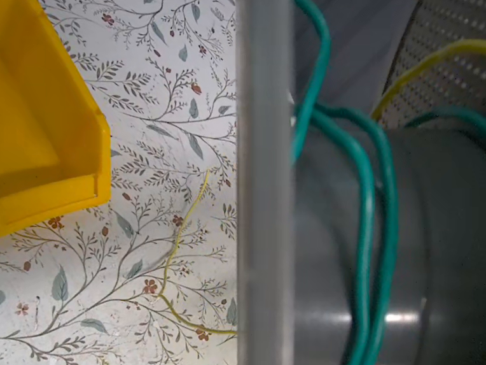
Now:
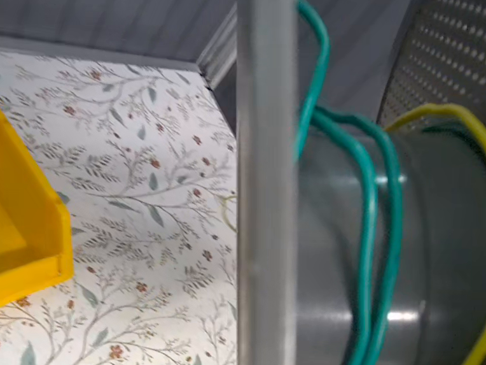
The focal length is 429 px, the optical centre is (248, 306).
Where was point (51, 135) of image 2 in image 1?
[88, 45]
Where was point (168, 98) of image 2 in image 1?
[212, 18]
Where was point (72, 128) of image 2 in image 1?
[110, 39]
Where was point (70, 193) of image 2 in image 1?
[106, 111]
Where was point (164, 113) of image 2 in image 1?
[207, 35]
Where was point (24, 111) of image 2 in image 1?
[60, 14]
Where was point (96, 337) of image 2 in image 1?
[130, 269]
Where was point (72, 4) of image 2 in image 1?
out of view
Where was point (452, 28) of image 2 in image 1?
moved
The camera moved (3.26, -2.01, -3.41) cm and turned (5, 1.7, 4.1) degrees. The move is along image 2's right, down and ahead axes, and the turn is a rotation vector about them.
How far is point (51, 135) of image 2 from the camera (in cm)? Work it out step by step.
In image 1: (88, 45)
Lens distortion: small, but non-square pixels can throw off triangulation
Estimated depth ≈ 54.0 cm
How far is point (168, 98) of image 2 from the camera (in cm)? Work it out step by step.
In image 1: (212, 18)
Lens distortion: small, but non-square pixels can throw off triangulation
Estimated depth ≈ 71.7 cm
